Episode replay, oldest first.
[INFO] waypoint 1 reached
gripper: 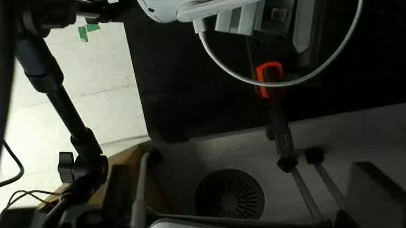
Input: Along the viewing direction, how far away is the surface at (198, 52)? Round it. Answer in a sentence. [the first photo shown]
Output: From the lens, the surface at (198, 52) is about 0.5 m away.
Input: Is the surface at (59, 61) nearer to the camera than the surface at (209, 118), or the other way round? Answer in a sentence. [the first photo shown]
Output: Looking at the surface at (209, 118) and the surface at (59, 61), the camera sits closer to the surface at (209, 118).
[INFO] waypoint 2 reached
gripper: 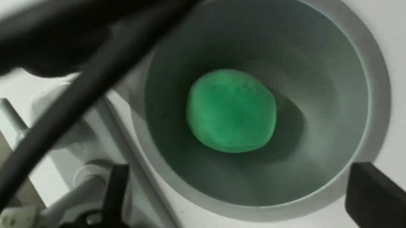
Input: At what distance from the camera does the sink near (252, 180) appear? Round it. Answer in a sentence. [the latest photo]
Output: The range from the camera to the sink near (252, 180) is 0.3 m.
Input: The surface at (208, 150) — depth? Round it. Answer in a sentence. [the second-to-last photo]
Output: The picture puts the surface at (208, 150) at a depth of 1.3 m.
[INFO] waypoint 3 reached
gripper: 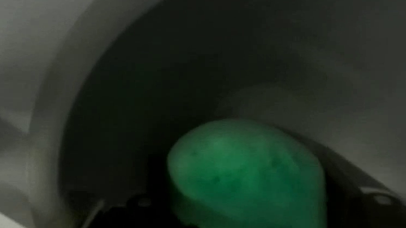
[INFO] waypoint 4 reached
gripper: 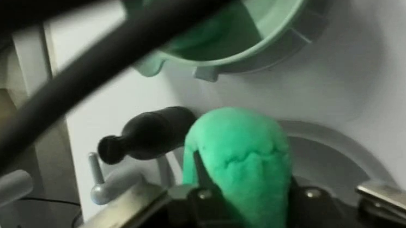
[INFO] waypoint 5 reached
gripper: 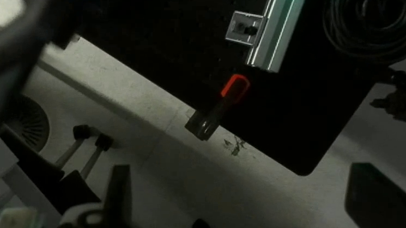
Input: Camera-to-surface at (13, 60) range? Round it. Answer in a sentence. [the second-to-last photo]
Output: Relative to the camera, the surface at (13, 60) sits at a depth of 1.6 m.
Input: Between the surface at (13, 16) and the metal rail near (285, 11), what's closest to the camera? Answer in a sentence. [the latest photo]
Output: Of the surface at (13, 16) and the metal rail near (285, 11), the lower depth value goes to the metal rail near (285, 11).
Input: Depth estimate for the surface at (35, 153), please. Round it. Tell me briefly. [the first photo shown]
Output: The scene depth at the surface at (35, 153) is 1.4 m.
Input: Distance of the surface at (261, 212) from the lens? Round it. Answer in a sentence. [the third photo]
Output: Seen from the camera, the surface at (261, 212) lies at a depth of 0.1 m.
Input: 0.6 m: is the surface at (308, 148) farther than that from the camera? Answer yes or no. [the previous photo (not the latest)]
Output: no
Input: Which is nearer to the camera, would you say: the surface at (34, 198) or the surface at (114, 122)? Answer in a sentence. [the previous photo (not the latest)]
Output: Of the surface at (34, 198) and the surface at (114, 122), the shallower in depth is the surface at (114, 122).
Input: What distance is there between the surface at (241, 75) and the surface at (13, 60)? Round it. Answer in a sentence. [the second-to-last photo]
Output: As the crow flies, the surface at (241, 75) to the surface at (13, 60) is 1.5 m.
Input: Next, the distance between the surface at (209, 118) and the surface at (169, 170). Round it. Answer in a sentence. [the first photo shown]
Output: In the real scene, the surface at (209, 118) and the surface at (169, 170) are separated by 0.9 m, point to point.
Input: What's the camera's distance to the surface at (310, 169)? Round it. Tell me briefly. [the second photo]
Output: The scene depth at the surface at (310, 169) is 0.3 m.
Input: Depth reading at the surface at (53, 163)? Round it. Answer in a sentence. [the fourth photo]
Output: The distance from the camera to the surface at (53, 163) is 1.5 m.
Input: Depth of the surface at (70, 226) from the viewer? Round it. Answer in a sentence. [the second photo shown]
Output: The distance between the lens and the surface at (70, 226) is 0.1 m.
